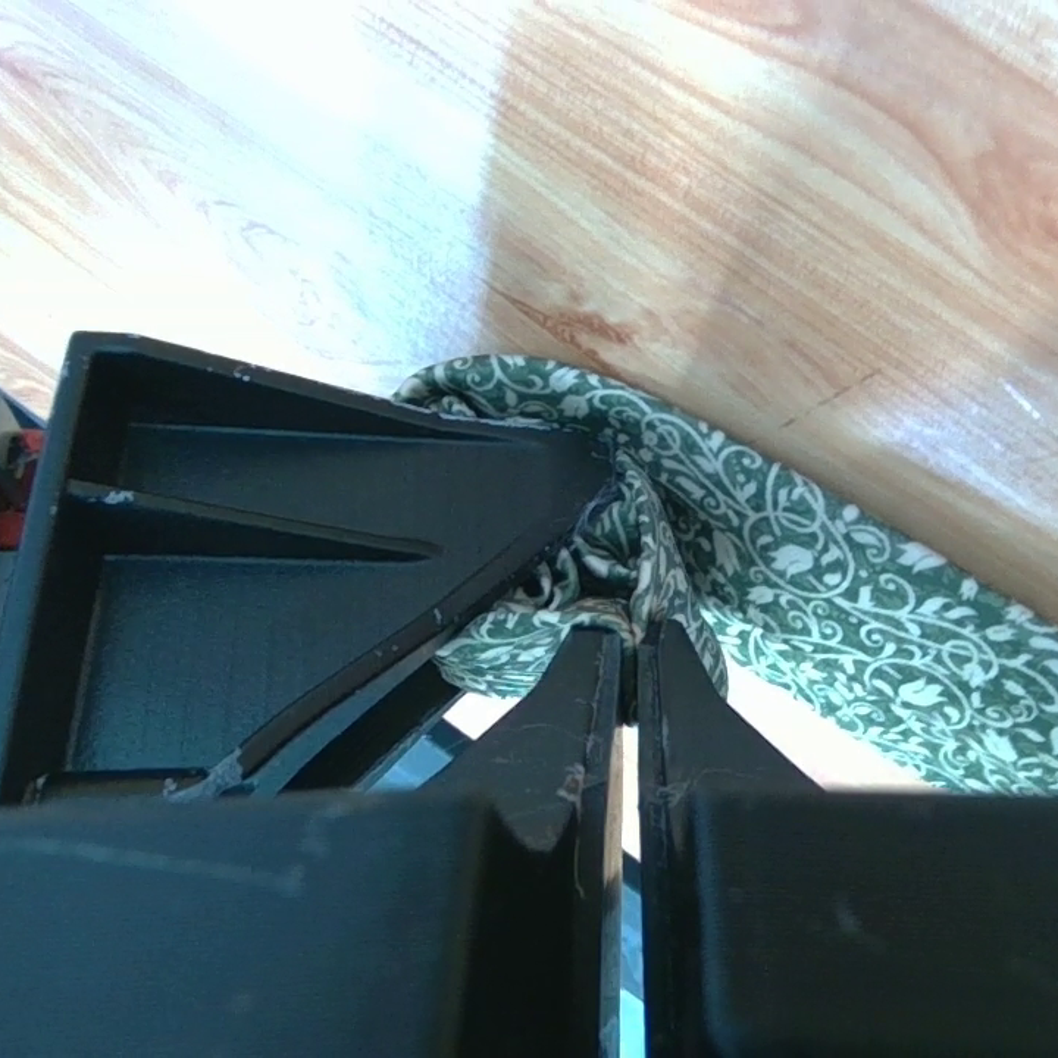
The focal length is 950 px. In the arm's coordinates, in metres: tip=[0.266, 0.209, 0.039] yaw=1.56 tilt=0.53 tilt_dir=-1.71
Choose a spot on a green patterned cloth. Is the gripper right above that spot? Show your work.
Green patterned cloth: pixel (719, 545)
Going straight down, the gripper lands at: (701, 543)
Offset right in the picture: about 0.003 m
Offset up in the picture: about 0.000 m
Picture right, in the arm's axes = (cos(yaw), sin(yaw)) = (cos(1.56), sin(1.56)) = (0.011, 1.000)
Picture up, in the arm's axes = (-sin(yaw), cos(yaw)) = (-1.000, 0.011)
Move = offset right * picture right + offset up * picture up = 0.003 * (0.011, 1.000) + 0.000 * (-1.000, 0.011) = (0.000, 0.003) m
Target = tip + move = (0.266, 0.209) + (0.000, 0.003) = (0.266, 0.212) m
Distance to move = sqrt(0.000^2 + 0.003^2) = 0.003 m
Lined up (within 0.02 m)? 0.003 < 0.02, so yes
